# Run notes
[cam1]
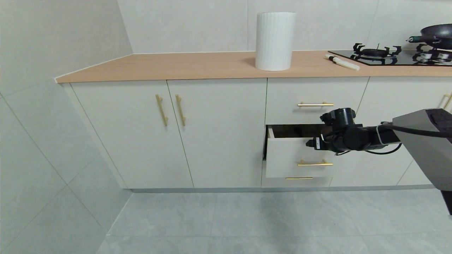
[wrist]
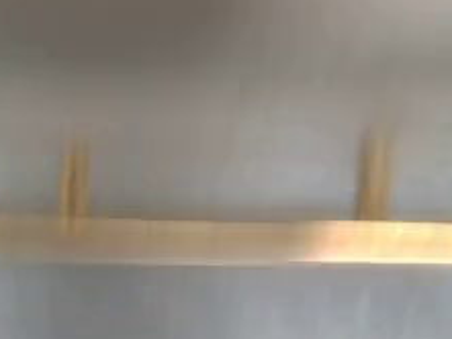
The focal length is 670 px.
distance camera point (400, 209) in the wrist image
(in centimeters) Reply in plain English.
Looks like 30.1 centimetres.
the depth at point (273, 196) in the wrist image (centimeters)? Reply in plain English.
Close to 30.0 centimetres.
